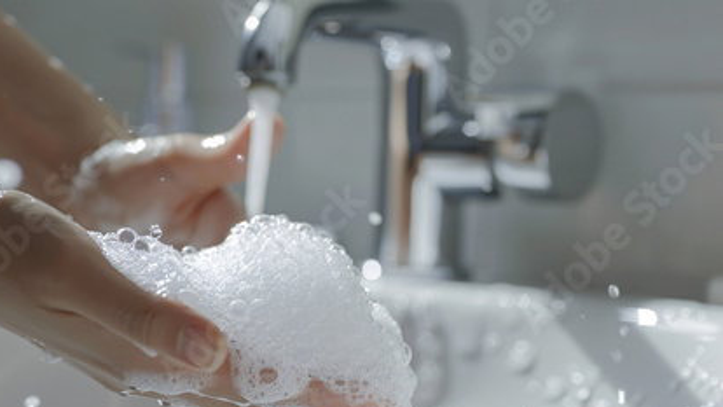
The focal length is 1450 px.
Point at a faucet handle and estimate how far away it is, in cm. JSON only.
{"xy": [542, 142], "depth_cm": 73.6}
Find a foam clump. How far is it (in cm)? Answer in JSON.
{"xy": [276, 317], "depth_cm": 49.6}
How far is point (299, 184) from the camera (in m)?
0.94
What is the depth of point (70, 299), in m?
0.44
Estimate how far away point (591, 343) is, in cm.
64.8
